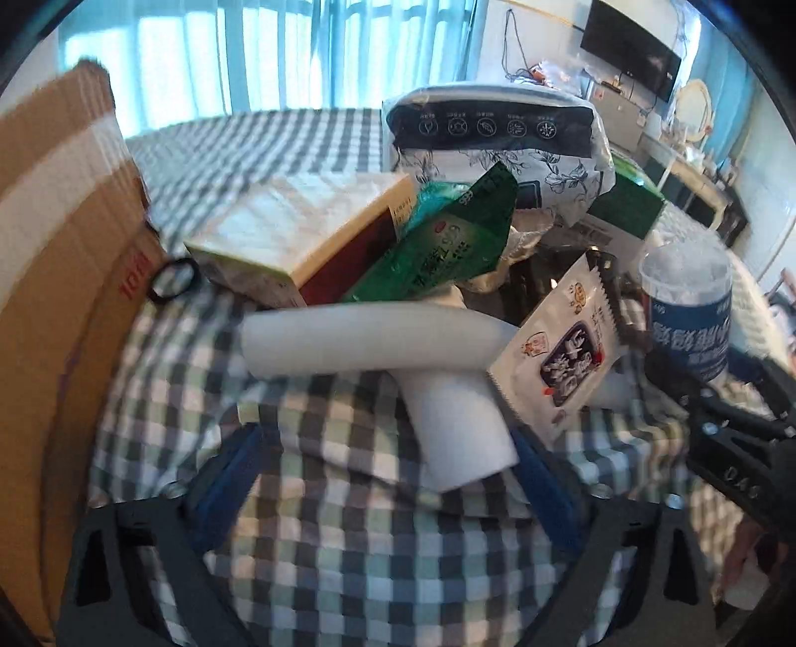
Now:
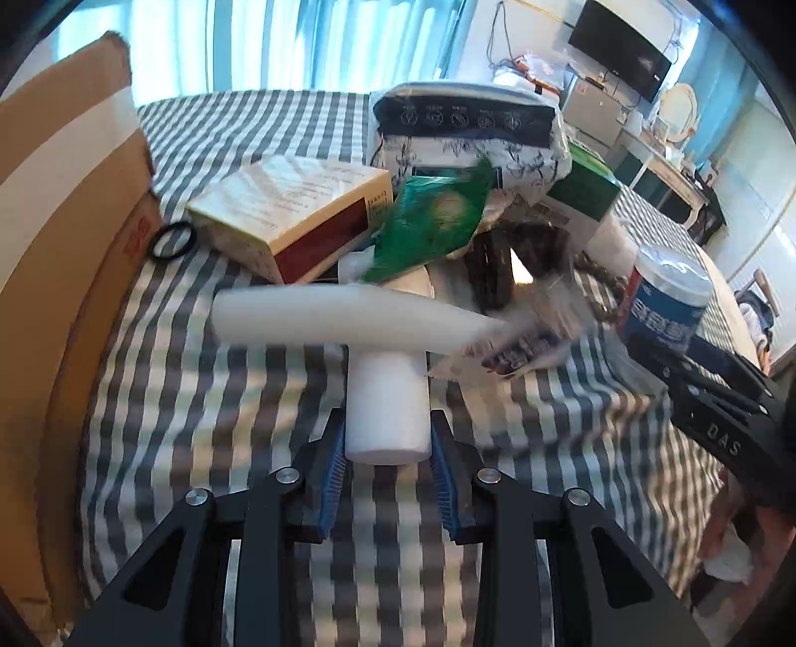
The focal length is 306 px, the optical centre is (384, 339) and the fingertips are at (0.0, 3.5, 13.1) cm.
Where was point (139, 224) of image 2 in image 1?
[136, 261]
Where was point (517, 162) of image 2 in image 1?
[556, 174]
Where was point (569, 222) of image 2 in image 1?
[611, 242]
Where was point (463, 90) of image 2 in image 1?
[487, 93]
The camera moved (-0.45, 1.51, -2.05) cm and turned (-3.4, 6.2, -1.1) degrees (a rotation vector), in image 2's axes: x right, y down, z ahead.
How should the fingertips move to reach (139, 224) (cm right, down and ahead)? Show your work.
Match in image 1: (136, 261)
Lens distortion: large, but it has little effect on this depth
With the camera's turn undone = (136, 261) rotated by (3.4, -6.2, 1.1) degrees = (72, 226)
Disparity in x = 72 - 139 = -67 px
Pixels from centre = 72 - 384 = -312 px
Depth = (focal length * move right - pixels from centre * move ahead) / disparity = (306 * (-0.45) - (-312) * (-2.05)) / (-67) = (-137.7 - 639.6) / (-67) = -777.3 / (-67) = 11.6 cm
Right of the camera ≈ -13.2 cm
Down from the camera ≈ -6.2 cm
From the fingertips = (right, down, depth) - fingertips = (-13.2, -6.2, 11.6) - (0.0, 3.5, 13.1) = (-13.2, -9.7, -1.5) cm
Between the fingers? no
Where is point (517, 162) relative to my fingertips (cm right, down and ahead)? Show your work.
Match in image 1: (556, 174)
Lens distortion: too large to triangulate
Depth by eye ≈ 13.7 cm
Right of the camera ≈ 7.4 cm
Down from the camera ≈ -9.8 cm
From the fingertips = (right, down, depth) - fingertips = (7.4, -9.8, 13.7) - (0.0, 3.5, 13.1) = (7.4, -13.3, 0.6) cm
Between the fingers? no
